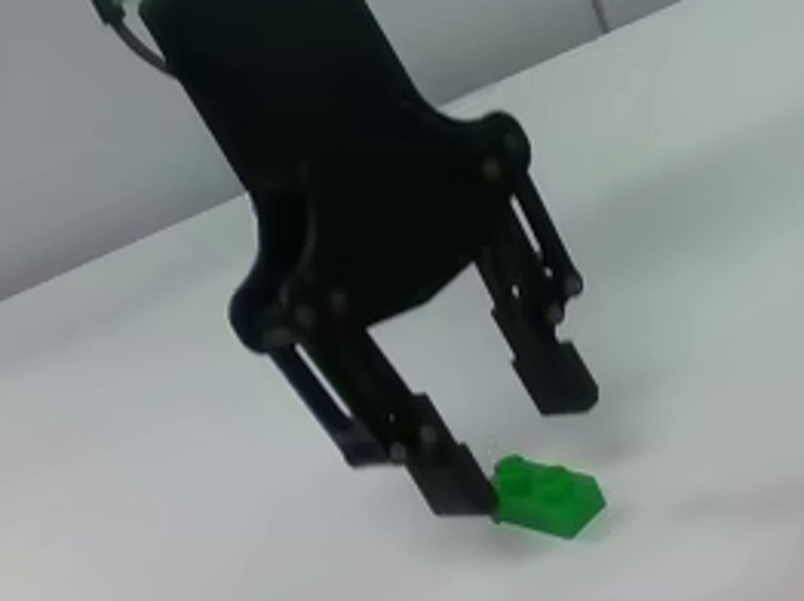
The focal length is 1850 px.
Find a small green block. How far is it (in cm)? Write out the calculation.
Position in the image: (547, 498)
Edge pixels: (494, 485), (601, 512)
Span in the image = sqrt((601 - 494)^2 + (512 - 485)^2) = 110 px
True span: about 3.0 cm
Distance from the camera = focal length * true span / span in the image = 1850 * 3.0 / 110 = 50.5 cm
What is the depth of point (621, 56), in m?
0.802
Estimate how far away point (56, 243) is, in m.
0.819
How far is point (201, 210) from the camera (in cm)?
83.0
